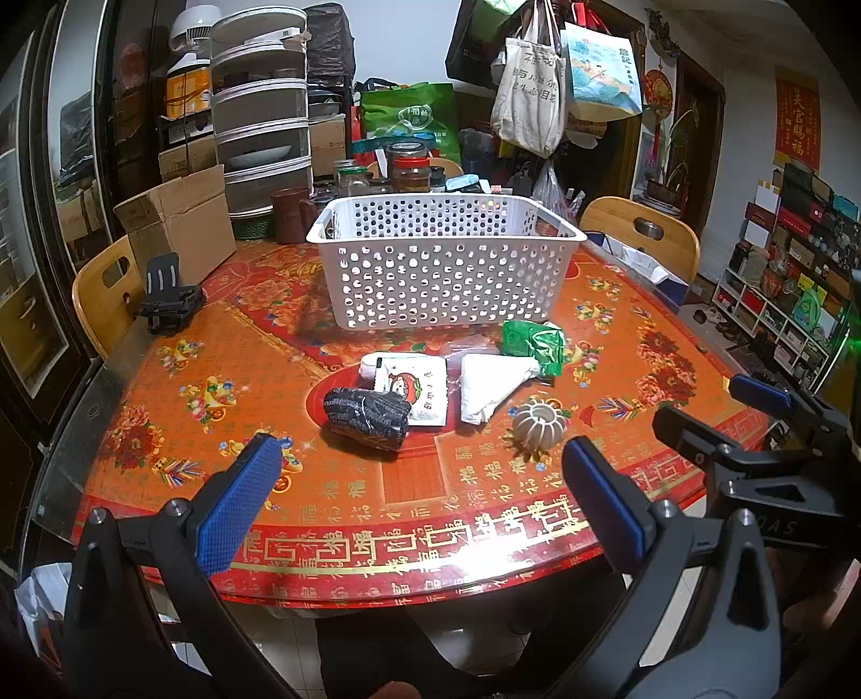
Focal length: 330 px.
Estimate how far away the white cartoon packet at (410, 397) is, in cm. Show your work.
Actual size ≈ 6.3 cm
Edge pixels: (410, 357), (410, 425)
Size in pixels = 425 - 357 = 68 px
Depth = focal length · actual size / size in pixels = 330 · 6.3 / 68 = 30.6 cm
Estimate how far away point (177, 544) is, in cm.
5.1
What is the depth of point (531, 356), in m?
0.336
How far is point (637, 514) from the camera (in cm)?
6.2
